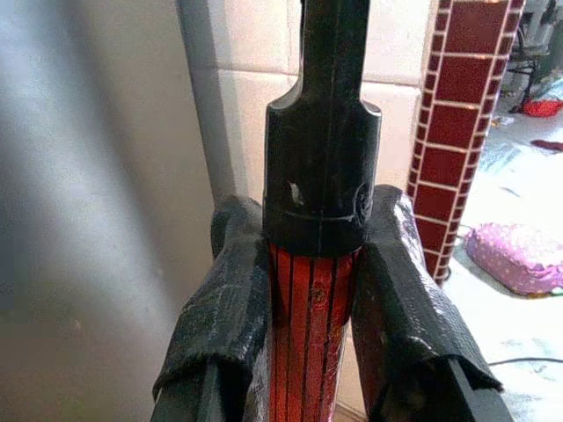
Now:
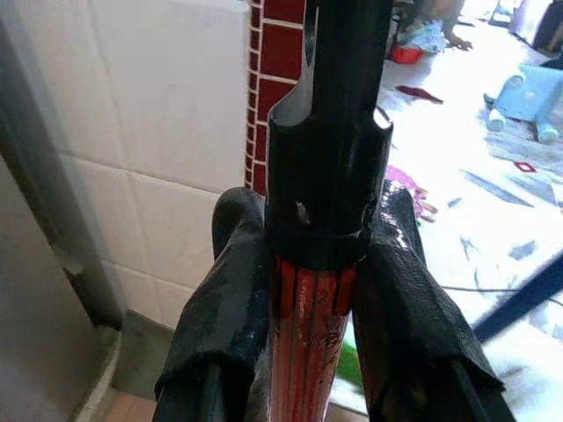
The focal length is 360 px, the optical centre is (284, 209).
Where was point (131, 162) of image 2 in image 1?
hidden
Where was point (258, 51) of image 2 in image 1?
[425, 124]
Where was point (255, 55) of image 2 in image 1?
[422, 127]
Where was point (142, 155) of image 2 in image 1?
hidden
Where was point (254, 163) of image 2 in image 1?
hidden
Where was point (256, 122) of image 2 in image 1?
[416, 181]
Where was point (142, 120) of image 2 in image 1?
hidden
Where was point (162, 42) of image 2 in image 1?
hidden
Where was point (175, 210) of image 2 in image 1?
hidden
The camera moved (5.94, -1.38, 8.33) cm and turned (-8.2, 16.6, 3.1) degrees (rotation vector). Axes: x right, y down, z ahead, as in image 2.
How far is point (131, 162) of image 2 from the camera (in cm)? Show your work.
In image 1: hidden, so can't triangulate
Depth ≈ 50.7 cm
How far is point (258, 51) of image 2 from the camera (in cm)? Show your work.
In image 1: (425, 124)
Lens distortion: small
With the camera's turn undone = (425, 124) rotated by (8.2, -16.6, -3.1) degrees = (312, 70)
Parallax in x = 312 − 258 = 54 px
Pixels from centre = 312 − 284 = 28 px
Depth = (focal length × move right − pixels from centre × move ahead) / parallax = (360 × 5.94 − 28 × 8.33) / 54 = (2138.4 − 233.24) / 54 = 1905.16 / 54 = 35.3 cm
